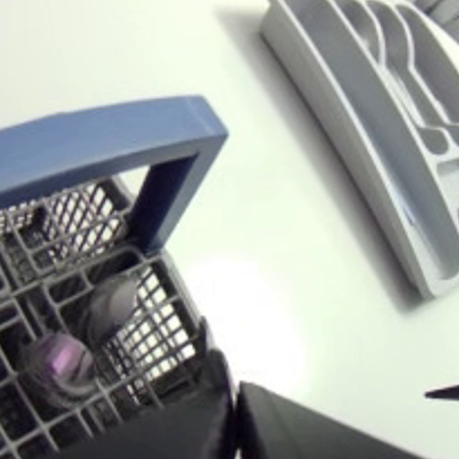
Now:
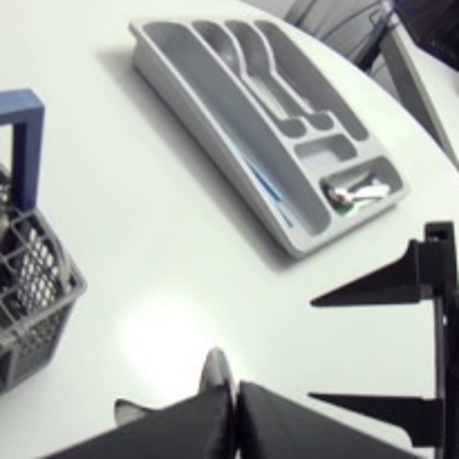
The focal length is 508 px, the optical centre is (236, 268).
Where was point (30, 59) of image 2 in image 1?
[145, 12]
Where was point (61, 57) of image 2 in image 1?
[177, 11]
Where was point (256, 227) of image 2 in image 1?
[385, 253]
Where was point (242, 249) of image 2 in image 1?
[368, 279]
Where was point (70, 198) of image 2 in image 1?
hidden
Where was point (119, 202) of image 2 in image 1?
[239, 209]
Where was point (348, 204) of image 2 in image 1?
out of view
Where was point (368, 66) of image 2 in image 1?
out of view
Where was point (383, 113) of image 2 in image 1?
out of view
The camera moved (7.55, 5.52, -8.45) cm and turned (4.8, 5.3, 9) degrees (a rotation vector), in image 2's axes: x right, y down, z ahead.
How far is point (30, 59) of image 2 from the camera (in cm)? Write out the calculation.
In image 1: (145, 12)
Lens distortion: too large to triangulate
Depth ~ 54.2 cm
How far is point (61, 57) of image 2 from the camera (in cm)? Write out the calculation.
In image 1: (177, 11)
Lens distortion: too large to triangulate
Depth ~ 56.7 cm
